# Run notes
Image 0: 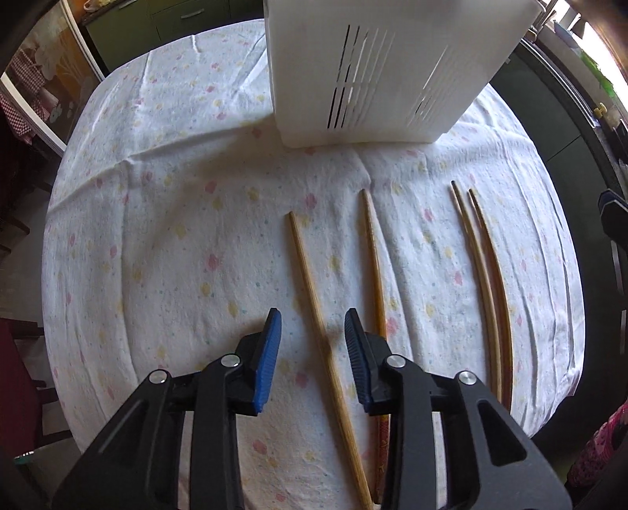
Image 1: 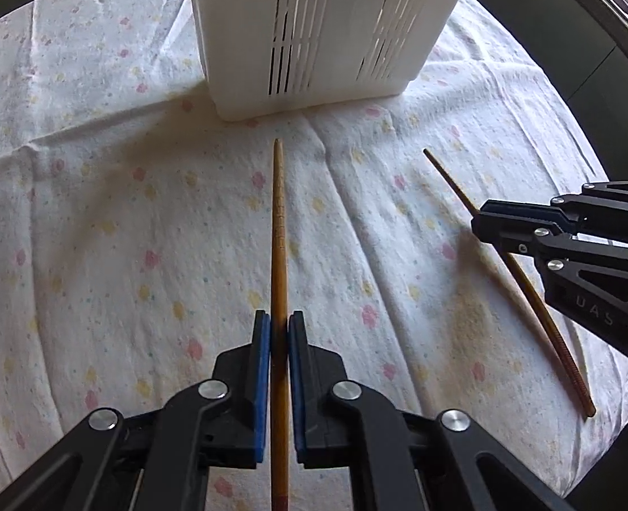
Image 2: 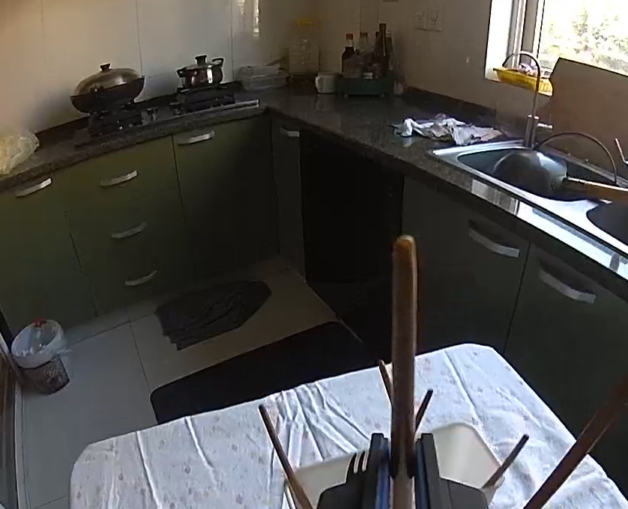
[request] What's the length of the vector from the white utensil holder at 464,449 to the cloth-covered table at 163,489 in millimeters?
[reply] 335
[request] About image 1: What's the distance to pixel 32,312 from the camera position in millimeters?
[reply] 139
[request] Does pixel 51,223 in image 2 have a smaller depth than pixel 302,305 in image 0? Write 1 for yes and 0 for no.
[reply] 0
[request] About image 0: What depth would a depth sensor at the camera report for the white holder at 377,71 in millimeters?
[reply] 93
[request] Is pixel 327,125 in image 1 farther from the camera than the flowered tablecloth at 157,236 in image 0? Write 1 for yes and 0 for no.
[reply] 1
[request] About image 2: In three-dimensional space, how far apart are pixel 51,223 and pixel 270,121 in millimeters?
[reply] 938
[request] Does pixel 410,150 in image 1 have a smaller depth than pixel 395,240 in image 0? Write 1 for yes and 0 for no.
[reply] 0
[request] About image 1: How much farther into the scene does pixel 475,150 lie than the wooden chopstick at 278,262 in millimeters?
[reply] 83
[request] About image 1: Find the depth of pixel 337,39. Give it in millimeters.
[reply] 150
